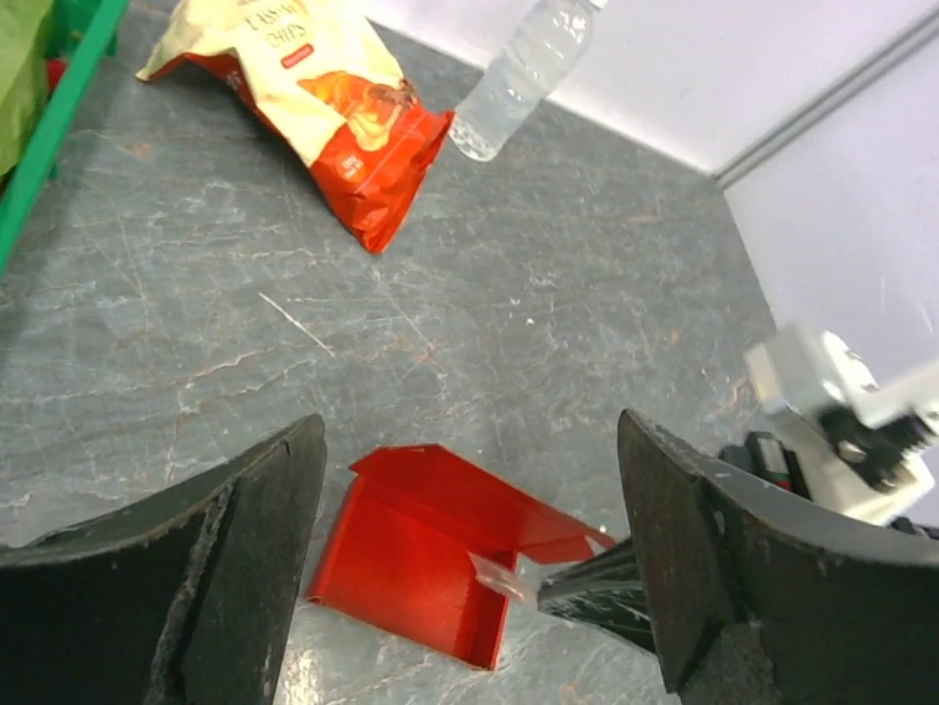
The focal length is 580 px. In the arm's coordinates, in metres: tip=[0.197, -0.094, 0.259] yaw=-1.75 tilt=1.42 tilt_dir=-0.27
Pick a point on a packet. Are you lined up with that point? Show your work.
Packet: pixel (308, 62)
Where the gripper would land if it went straight down: (244, 574)
Gap right in the image ≈ -0.037 m (measured in the arm's xy plane; from this camera angle, the point appears right of the landing spot)
Gap up in the image ≈ 0.393 m
Image right, in the arm's axes = (cos(yaw), sin(yaw)) = (cos(-1.75), sin(-1.75)) = (-0.178, -0.984)
Image up, in the arm's axes = (-sin(yaw), cos(yaw)) = (0.984, -0.178)
Move = gap right × image right + gap up × image up = -0.037 × (-0.178, -0.984) + 0.393 × (0.984, -0.178) = (0.393, -0.034) m
Goal = tip + move = (0.197, -0.094) + (0.393, -0.034) = (0.590, -0.128) m
Distance to move = √(0.393² + (-0.034)²) = 0.394 m
Lined up (within 0.02 m)? 0.394 ≥ 0.02, so no
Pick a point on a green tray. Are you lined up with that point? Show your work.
Green tray: pixel (90, 35)
Where the gripper would land if it went straight down: (244, 574)
Gap right in the image ≈ -0.166 m
Gap up in the image ≈ 0.292 m
Image right, in the arm's axes = (cos(yaw), sin(yaw)) = (cos(-1.75), sin(-1.75)) = (-0.178, -0.984)
Image up, in the arm's axes = (-sin(yaw), cos(yaw)) = (0.984, -0.178)
Move = gap right × image right + gap up × image up = -0.166 × (-0.178, -0.984) + 0.292 × (0.984, -0.178) = (0.317, 0.111) m
Goal = tip + move = (0.197, -0.094) + (0.317, 0.111) = (0.514, 0.017) m
Distance to move = √(0.317² + 0.111²) = 0.336 m
Lined up (within 0.02 m)? 0.336 ≥ 0.02, so no
